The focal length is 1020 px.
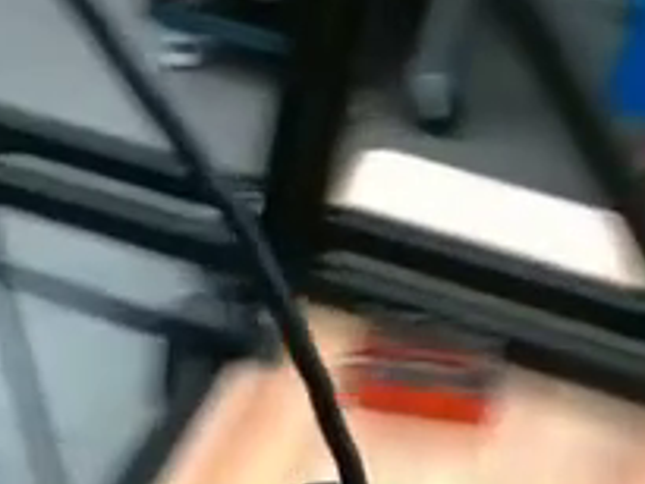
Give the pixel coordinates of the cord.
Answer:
[331, 425]

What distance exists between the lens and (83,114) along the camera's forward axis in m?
2.198

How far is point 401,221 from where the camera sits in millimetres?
557

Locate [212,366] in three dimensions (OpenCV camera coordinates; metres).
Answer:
(-0.051, 0.057, 0.461)

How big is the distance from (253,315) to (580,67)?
0.598ft

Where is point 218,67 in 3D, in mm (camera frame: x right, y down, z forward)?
(-255, -413, 2503)

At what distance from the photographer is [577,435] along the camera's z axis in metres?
0.463

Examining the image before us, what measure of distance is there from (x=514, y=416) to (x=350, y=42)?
7.17 inches

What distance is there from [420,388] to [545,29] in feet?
0.520

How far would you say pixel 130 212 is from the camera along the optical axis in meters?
0.529

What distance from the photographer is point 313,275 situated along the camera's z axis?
0.509 m

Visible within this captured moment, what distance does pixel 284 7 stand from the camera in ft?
1.466

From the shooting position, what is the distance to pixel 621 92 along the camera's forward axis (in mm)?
1843

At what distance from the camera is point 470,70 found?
9.115 feet

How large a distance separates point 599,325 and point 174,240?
0.719 feet
